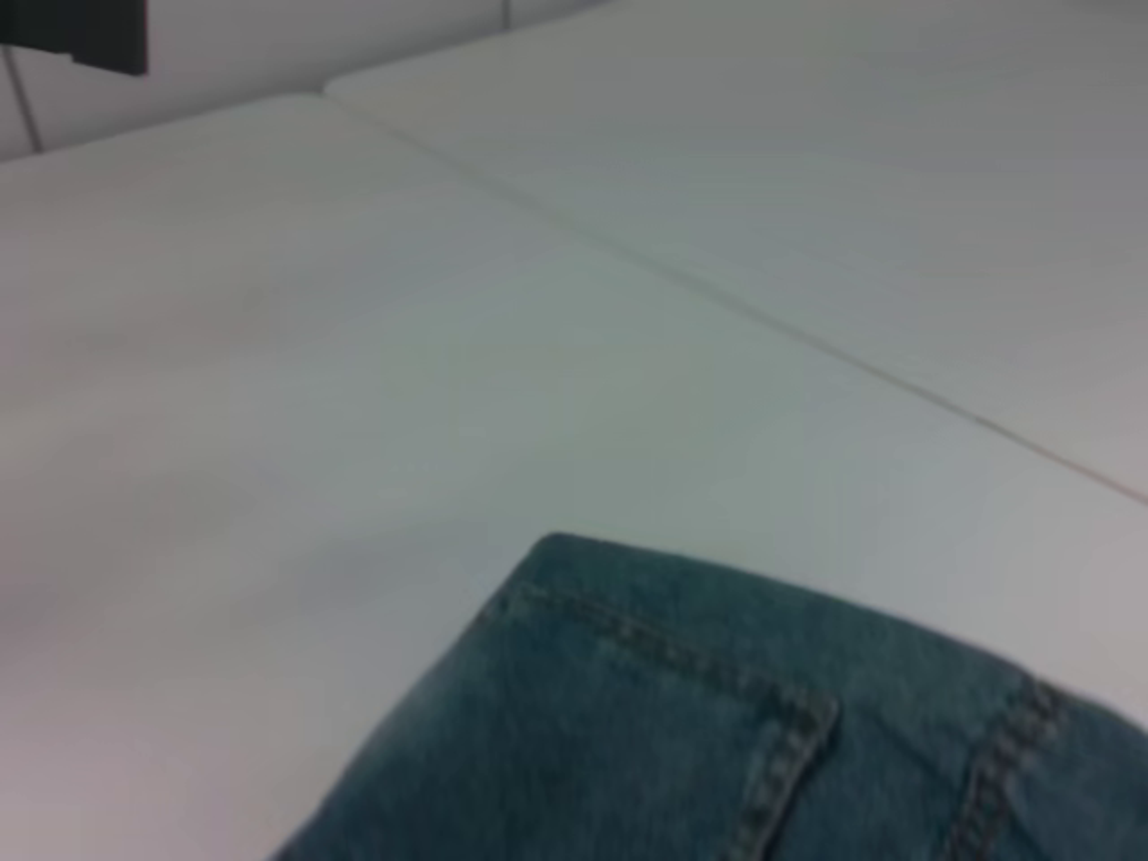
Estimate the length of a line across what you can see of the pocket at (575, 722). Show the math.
Real size ≈ 12.2 cm
Opposite edges: (388, 722), (833, 722)
Size in the image = 833 − 388 = 445 px
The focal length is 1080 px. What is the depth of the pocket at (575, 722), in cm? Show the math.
Depth = focal length × real size / size in the image = 1080 × 12.2 / 445 = 29.6 cm
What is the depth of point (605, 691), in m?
0.30
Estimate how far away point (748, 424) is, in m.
0.46
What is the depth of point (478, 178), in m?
0.68
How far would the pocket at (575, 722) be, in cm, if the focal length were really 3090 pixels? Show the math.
Depth = focal length × real size / size in the image = 3090 × 12.2 / 445 = 84.7 cm
